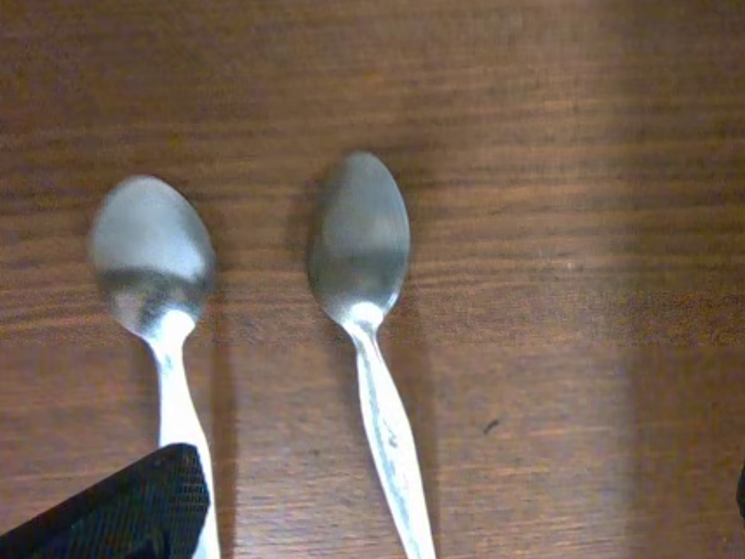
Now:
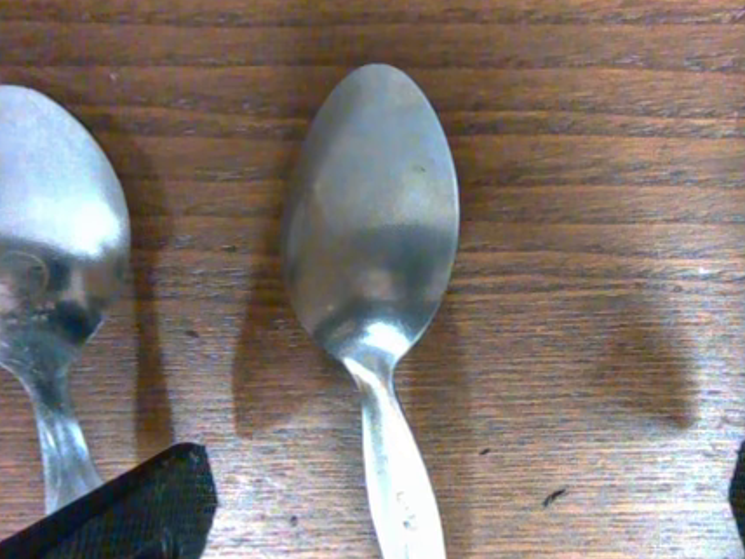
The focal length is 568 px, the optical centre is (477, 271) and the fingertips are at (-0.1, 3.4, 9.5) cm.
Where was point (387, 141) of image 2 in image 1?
[368, 197]
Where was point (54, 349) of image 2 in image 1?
[170, 329]
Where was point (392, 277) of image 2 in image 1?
[374, 276]
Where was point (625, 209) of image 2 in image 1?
[519, 230]
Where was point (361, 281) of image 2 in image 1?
[355, 279]
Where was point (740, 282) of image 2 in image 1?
[595, 272]
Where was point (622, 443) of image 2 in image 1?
[532, 385]
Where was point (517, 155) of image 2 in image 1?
[449, 201]
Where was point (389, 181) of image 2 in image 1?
[370, 220]
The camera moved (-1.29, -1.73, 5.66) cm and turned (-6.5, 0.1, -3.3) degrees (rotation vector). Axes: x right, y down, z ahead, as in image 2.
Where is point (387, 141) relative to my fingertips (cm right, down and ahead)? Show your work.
Match in image 1: (368, 197)
Lens distortion: small
With the camera's turn undone = (368, 197) rotated by (6.5, -0.1, 3.3) degrees = (371, 124)
Parallax in y = 124 - 141 = -17 px
Pixels from centre = 124 - 271 = -147 px
Depth = (focal length * move down - pixels from centre * move ahead) / parallax = (568 * (-1.73) - (-147) * 5.66) / (-17) = (-982.64 - (-832.02)) / (-17) = -150.62 / (-17) = 8.9 cm
Right of the camera = (x - centre x) * depth / focal length = (387 - 477) * 8.9 / 568 = -1.4 cm
Down from the camera = (y - centre y) * depth / focal length = (141 - 271) * 8.9 / 568 = -2.0 cm
Offset = (right, down, depth) - fingertips = (-1.4, -2.0, 8.9) - (-0.1, 3.4, 9.5) = (-1.3, -5.4, -0.6) cm
Between the fingers? no
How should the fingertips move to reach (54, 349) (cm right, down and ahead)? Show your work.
Match in image 1: (170, 329)
Lens distortion: small
With the camera's turn undone = (170, 329) rotated by (6.5, -0.1, 3.3) degrees = (169, 247)
Parallax in x = 169 - 54 = 115 px
Pixels from centre = 169 - 477 = -308 px
Depth = (focal length * move right - pixels from centre * move ahead) / parallax = (568 * (-1.29) - (-308) * 5.66) / 115 = (-732.72 - (-1743.28)) / 115 = 1010.56 / 115 = 8.8 cm
Right of the camera = (x - centre x) * depth / focal length = (54 - 477) * 8.8 / 568 = -6.6 cm
Down from the camera = (y - centre y) * depth / focal length = (349 - 271) * 8.8 / 568 = 1.2 cm
Offset = (right, down, depth) - fingertips = (-6.6, 1.2, 8.8) - (-0.1, 3.4, 9.5) = (-6.5, -2.2, -0.7) cm
Between the fingers? no
